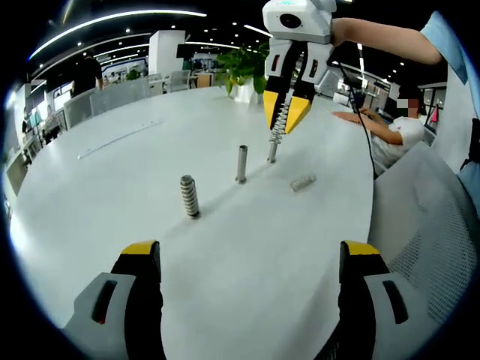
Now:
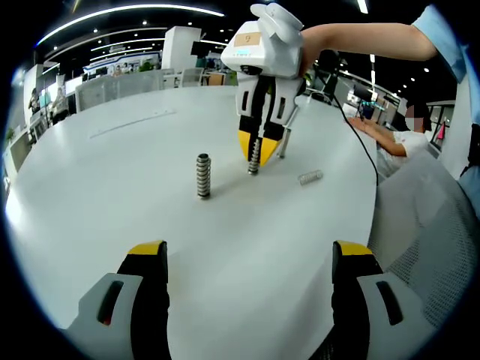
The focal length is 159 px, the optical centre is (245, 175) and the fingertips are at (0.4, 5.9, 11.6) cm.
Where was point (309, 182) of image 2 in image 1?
[302, 188]
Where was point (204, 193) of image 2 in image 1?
[193, 212]
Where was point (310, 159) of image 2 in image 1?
[303, 162]
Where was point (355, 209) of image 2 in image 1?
[353, 211]
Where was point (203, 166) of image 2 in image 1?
[188, 189]
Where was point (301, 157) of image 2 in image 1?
[292, 160]
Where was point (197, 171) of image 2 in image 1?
[182, 193]
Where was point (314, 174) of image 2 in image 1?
[307, 178]
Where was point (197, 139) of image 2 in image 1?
[187, 150]
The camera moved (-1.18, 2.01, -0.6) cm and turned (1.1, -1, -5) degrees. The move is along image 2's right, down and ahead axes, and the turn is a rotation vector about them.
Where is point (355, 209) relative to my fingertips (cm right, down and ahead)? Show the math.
Match in image 1: (353, 211)
Lens distortion: too large to triangulate
Depth by eye ≈ 21.5 cm
Right of the camera ≈ 18.3 cm
Down from the camera ≈ 5.7 cm
Offset = (right, down, depth) - fingertips = (18.3, 5.7, 21.5) - (0.4, 5.9, 11.6) = (17.9, -0.2, 9.9) cm
Between the fingers? no
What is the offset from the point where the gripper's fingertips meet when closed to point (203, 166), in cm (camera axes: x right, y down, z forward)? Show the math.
Match in image 1: (188, 189)
Lens distortion: small
Without the rotation = (188, 189) rotated by (-1.1, 1, 5) degrees = (190, 187)
Parallax in y = 187 - 166 = 21 px
Pixels from centre = 187 - 175 = 12 px
Depth = (focal length × move down - pixels from centre × move ahead) / parallax = (159 × 2.01 - 12 × (-0.6)) / 21 = (319.59 - (-7.2)) / 21 = 326.79 / 21 = 15.6 cm
Right of the camera ≈ -4.3 cm
Down from the camera ≈ -0.9 cm
Offset = (right, down, depth) - fingertips = (-4.3, -0.9, 15.6) - (0.4, 5.9, 11.6) = (-4.7, -6.8, 4.0) cm
Between the fingers? no
